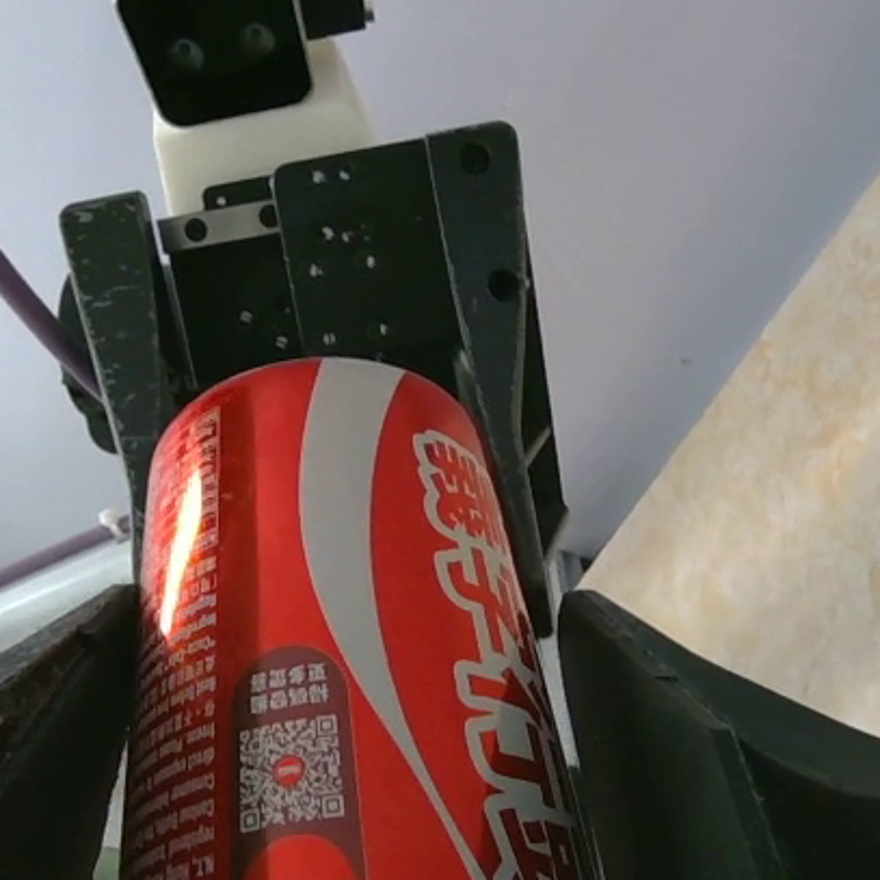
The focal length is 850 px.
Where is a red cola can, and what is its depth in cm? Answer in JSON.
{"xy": [347, 811], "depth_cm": 9.2}
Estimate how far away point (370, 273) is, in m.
0.211
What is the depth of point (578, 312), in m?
0.613
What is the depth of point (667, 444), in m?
0.679
